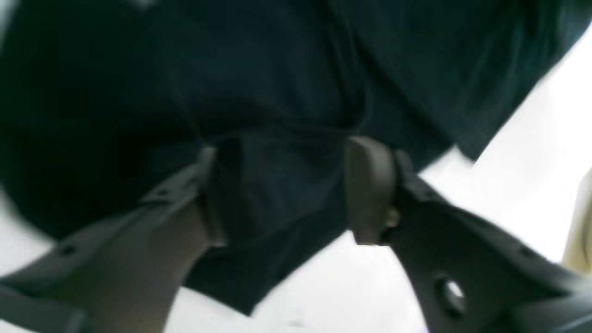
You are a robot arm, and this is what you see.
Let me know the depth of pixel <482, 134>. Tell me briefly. Roughly 20.5cm.
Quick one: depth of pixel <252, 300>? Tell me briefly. Close to 19.7cm.
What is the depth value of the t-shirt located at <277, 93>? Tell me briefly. Estimated at 17.2cm.
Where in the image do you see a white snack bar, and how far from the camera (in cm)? There isn't a white snack bar in this view.
